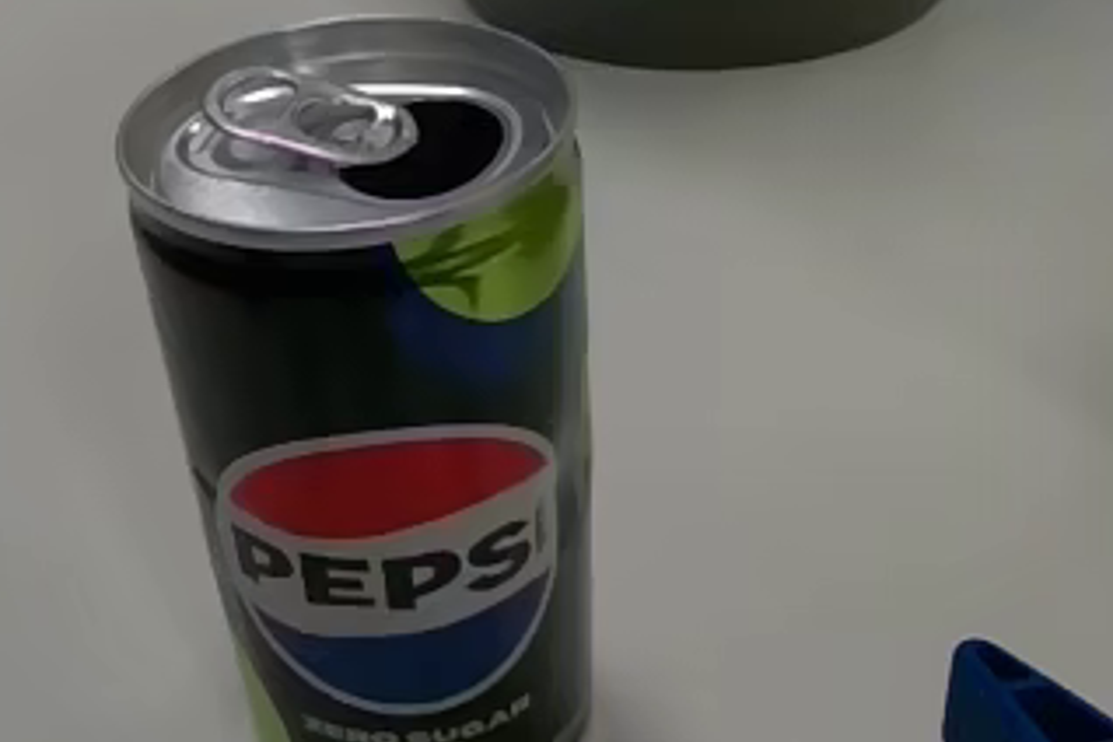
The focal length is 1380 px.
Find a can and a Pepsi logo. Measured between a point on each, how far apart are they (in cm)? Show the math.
Can: pixel (369, 302), depth ~ 14.3 cm
Pepsi logo: pixel (379, 565), depth ~ 16.3 cm
Offset in the image plane ~ 3.1 cm
Depth offset = 16.3 - 14.3 = 2.0 cm
Distance = sqrt(offset in the image plane**2 + depth offset**2) = sqrt(3.1**2 + 2.0**2) = 3.7 cm
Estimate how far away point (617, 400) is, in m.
0.27
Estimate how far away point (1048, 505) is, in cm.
24.2
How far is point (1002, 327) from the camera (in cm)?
28.5
